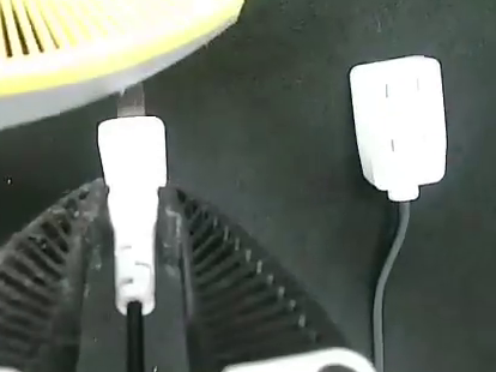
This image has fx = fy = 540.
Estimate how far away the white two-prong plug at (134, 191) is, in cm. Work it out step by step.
Physical span ≈ 4.3 cm
Edges: (130, 116), (140, 301)
Span in pixels = sqrt((140 - 130)^2 + (301 - 116)^2) = 185 px
Depth = focal length * physical span / span in pixels = 540 * 4.3 / 185 = 12.6 cm
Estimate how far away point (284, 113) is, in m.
0.234
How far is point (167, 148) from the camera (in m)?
0.238
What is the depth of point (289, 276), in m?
0.098
